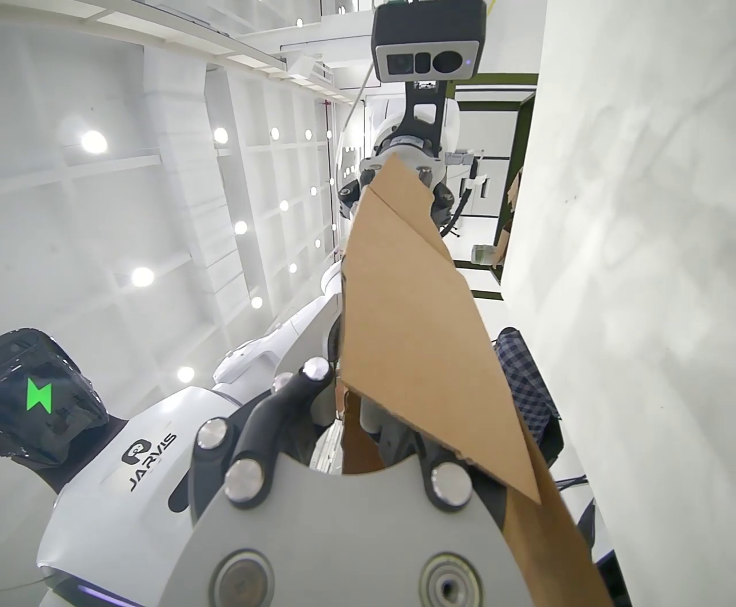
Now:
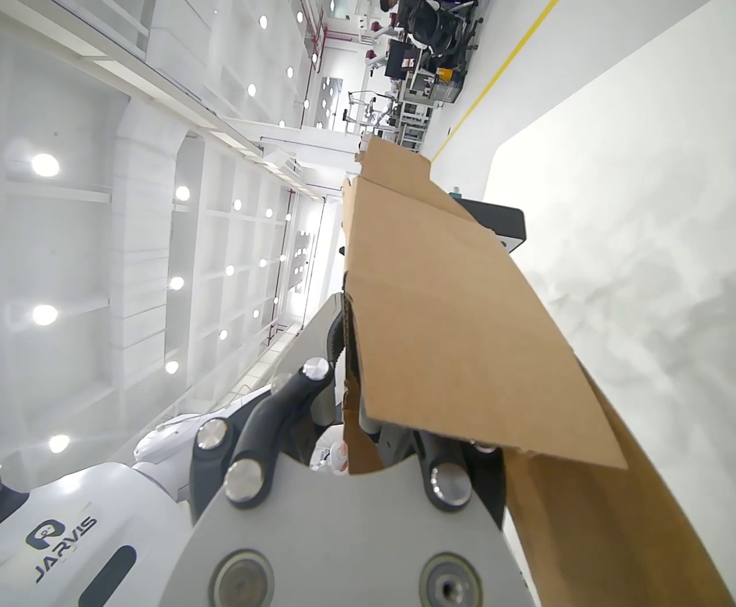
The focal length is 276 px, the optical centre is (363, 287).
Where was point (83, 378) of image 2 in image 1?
[191, 321]
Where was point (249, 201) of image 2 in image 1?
[285, 126]
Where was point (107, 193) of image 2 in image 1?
[156, 154]
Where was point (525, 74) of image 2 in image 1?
out of view
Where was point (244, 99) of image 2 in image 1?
[253, 6]
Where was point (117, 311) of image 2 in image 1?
[199, 262]
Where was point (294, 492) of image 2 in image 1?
on the gripper
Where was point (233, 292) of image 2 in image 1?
[293, 226]
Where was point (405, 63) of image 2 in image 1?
out of view
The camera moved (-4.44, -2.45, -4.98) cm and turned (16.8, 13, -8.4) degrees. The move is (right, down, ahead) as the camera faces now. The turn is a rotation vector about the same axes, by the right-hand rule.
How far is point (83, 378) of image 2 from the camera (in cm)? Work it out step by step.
Match in image 1: (191, 321)
Lens distortion: too large to triangulate
Depth by eye: about 303.6 cm
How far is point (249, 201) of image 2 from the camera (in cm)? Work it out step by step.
Match in image 1: (285, 126)
Lens distortion: small
Without the rotation = (285, 126) rotated by (-16.8, -13, 8.4) degrees = (245, 200)
Disparity in x = 245 - 249 = -4 px, too small to triangulate
Depth by eye: about 534.4 cm
